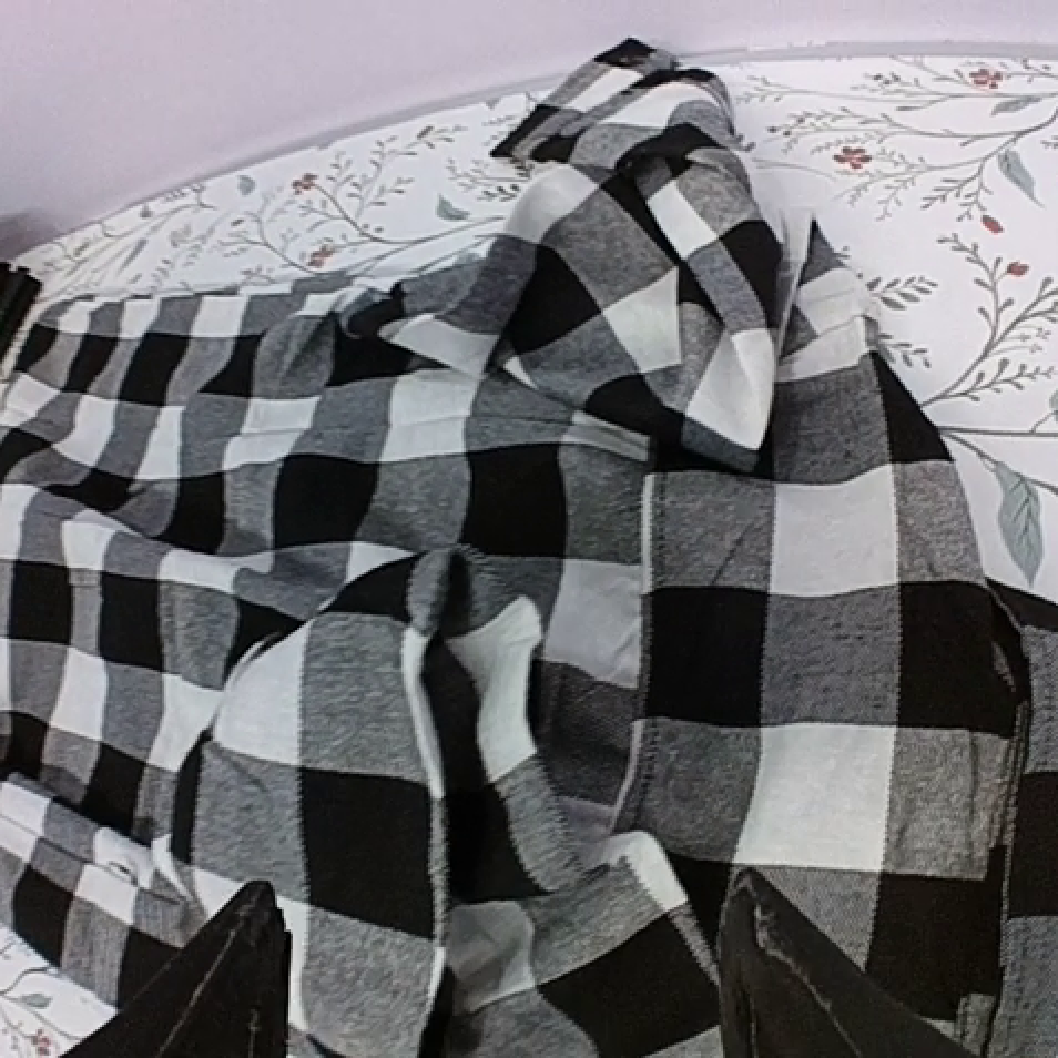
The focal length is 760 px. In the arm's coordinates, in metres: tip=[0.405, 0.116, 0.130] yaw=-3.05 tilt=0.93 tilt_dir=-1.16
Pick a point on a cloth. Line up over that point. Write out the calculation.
Cloth: at (568, 608)
Spot straight below the gripper: (644, 879)
Gap right in the picture ~ -0.024 m
Gap up in the picture ~ 0.082 m
Picture right, in the arm's axes = (cos(yaw), sin(yaw)) = (cos(-3.05), sin(-3.05)) = (-0.996, -0.091)
Picture up, in the arm's axes = (-sin(yaw), cos(yaw)) = (0.091, -0.996)
Move = gap right * picture right + gap up * picture up = -0.024 * (-0.996, -0.091) + 0.082 * (0.091, -0.996) = (0.031, -0.079) m
Goal = tip + move = (0.405, 0.116) + (0.031, -0.079) = (0.436, 0.037) m
Distance to move = sqrt(0.031**2 + (-0.079)**2) = 0.085 m
Lined up before moving (within 0.02 m)? 0.085 >= 0.02, so no
